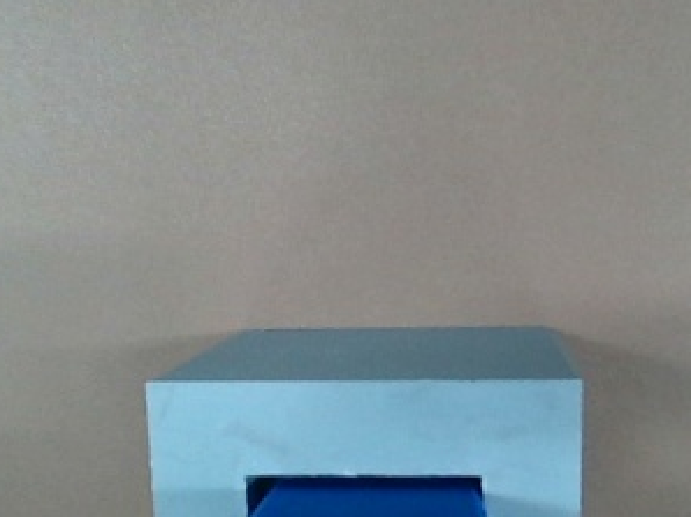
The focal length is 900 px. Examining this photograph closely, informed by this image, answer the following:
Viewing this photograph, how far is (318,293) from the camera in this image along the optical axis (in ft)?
0.856

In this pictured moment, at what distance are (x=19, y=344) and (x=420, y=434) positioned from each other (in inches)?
5.67

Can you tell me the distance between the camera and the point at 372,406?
0.184 meters

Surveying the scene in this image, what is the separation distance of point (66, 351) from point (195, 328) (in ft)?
0.131

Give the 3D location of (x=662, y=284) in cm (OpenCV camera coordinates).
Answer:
(9.0, 0.7, 24.9)

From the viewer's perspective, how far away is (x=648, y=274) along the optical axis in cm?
24.9

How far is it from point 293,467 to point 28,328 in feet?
0.397

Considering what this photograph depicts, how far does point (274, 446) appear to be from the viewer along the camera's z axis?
0.186 metres

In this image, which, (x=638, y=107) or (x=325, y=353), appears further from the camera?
(x=638, y=107)

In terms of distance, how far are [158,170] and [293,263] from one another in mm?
47

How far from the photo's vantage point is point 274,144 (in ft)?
0.853

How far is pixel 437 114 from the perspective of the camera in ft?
0.833

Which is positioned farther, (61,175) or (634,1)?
(61,175)

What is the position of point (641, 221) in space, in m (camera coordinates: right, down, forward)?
(0.084, -0.010, 0.249)

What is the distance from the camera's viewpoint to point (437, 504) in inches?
6.95

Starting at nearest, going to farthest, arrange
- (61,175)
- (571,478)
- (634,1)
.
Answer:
(571,478) < (634,1) < (61,175)

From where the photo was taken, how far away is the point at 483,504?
182mm

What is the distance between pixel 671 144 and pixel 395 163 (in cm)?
7.8

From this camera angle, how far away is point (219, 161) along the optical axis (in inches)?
10.32

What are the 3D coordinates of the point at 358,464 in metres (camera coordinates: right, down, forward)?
(0.003, 0.043, 0.185)

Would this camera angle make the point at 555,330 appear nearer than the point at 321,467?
No

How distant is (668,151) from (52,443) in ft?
0.657

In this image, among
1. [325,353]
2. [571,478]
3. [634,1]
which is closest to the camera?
[571,478]
